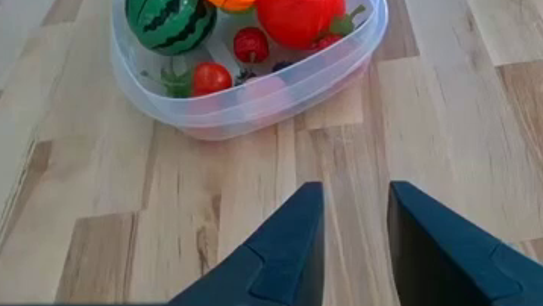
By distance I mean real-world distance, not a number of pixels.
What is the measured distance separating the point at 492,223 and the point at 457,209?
1.8 centimetres

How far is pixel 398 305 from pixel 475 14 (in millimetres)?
210

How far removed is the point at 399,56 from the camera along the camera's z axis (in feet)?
1.037

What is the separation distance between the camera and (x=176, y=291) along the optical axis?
25.4 cm

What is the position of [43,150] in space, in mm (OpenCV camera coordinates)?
(-146, -2, 331)

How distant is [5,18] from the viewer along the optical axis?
1.417 feet

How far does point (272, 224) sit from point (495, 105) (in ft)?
0.780

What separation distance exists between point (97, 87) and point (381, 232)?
0.225m

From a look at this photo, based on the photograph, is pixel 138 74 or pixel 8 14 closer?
pixel 138 74

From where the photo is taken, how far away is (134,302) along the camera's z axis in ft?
0.839

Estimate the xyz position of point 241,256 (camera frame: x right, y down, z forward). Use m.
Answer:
(-0.004, 0.015, 0.073)

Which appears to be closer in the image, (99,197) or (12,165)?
(99,197)

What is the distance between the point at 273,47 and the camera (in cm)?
32.7

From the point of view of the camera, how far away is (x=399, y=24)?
333 millimetres

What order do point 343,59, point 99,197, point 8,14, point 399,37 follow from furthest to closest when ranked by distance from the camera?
1. point 8,14
2. point 399,37
3. point 99,197
4. point 343,59

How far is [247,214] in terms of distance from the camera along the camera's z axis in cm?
27.2

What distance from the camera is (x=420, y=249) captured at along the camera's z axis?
0.261 feet

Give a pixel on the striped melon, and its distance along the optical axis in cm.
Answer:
(169, 8), 30.2 cm
